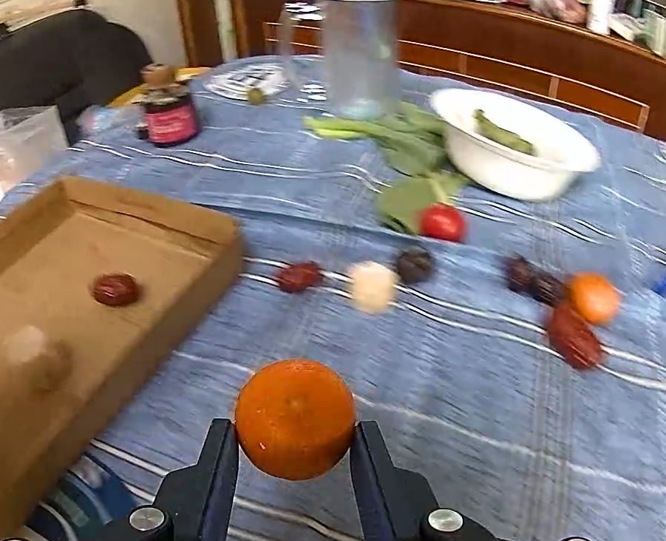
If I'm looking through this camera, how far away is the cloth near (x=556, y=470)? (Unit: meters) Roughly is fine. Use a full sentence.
Seen from the camera, the cloth near (x=556, y=470) lies at a depth of 0.19 m.
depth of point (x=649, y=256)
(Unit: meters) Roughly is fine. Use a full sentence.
Point (x=649, y=256) is at a depth of 0.32 m.
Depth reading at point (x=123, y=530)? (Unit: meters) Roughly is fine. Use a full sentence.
From the viewpoint of this photo, point (x=123, y=530) is 0.06 m away.
